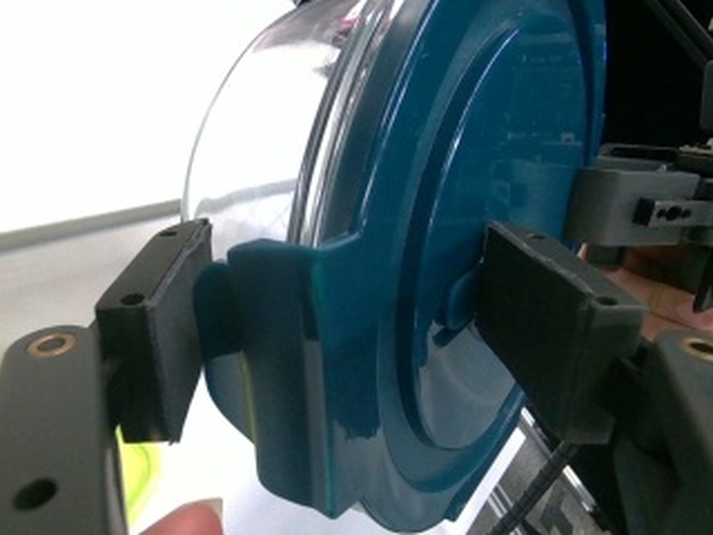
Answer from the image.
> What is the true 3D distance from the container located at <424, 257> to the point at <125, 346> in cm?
approx. 5 cm
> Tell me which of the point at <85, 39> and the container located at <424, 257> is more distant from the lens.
the point at <85, 39>
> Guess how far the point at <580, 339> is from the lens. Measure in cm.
approx. 8 cm
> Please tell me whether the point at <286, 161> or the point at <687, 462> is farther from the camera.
the point at <286, 161>
